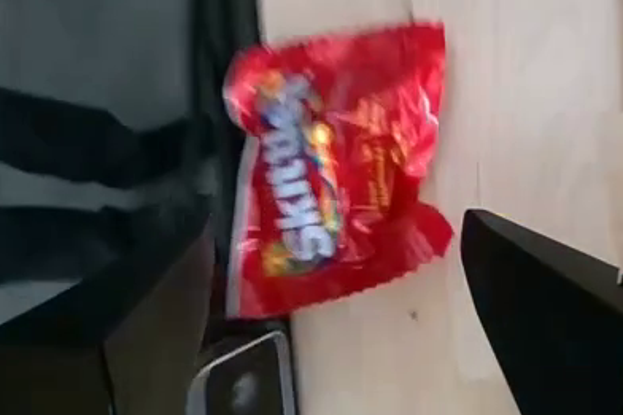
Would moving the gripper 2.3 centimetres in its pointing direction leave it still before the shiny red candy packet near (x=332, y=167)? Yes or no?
Yes.
